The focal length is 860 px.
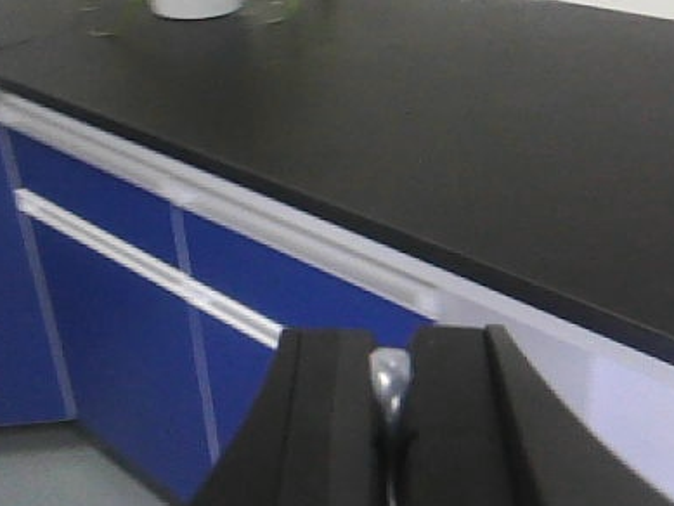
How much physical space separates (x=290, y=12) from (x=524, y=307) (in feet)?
2.675

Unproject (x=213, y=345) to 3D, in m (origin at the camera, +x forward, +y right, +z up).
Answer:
(1.136, -0.158, -0.118)

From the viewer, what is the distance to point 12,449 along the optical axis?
168.9cm

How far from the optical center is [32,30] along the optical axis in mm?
1341

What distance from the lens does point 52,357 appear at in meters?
1.509

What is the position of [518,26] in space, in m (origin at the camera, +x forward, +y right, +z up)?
(1.235, 0.271, 0.336)

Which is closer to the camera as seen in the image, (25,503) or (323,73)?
(323,73)

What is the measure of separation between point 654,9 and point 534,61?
0.282 metres

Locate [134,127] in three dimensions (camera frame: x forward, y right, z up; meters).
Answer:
(0.989, -0.232, 0.145)

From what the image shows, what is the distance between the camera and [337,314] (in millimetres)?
920

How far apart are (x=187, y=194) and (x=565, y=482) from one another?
958 mm

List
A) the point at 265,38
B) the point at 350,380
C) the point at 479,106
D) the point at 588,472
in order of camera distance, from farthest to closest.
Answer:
the point at 265,38 → the point at 479,106 → the point at 350,380 → the point at 588,472

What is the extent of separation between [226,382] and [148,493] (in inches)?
20.12

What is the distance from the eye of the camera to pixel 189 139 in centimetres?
94.6

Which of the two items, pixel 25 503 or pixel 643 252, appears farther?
pixel 25 503

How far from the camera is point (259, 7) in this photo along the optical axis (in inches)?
54.39

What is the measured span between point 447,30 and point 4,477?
1119 millimetres

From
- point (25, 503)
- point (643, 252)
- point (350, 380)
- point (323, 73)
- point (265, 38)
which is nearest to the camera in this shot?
point (350, 380)

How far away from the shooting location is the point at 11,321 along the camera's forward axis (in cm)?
146.8

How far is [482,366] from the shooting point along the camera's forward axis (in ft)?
0.355

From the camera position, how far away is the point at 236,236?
99.0 cm

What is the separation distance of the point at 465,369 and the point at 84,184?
1141mm

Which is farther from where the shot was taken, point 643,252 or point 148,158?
point 148,158
